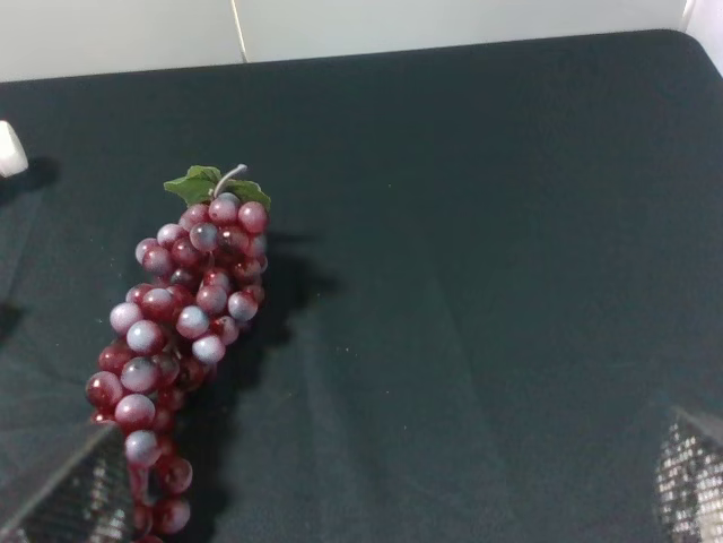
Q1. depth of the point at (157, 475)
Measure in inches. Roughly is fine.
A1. Close to 14 in.

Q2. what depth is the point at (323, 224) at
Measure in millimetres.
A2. The point at (323, 224) sits about 507 mm away.

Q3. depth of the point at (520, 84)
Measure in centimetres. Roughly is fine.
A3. It's roughly 60 cm from the lens.

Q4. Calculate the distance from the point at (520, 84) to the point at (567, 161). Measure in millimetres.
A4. Around 104 mm.

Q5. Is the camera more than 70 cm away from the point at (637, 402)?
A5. Nope.

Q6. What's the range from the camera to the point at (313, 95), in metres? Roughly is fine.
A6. Its depth is about 0.61 m.

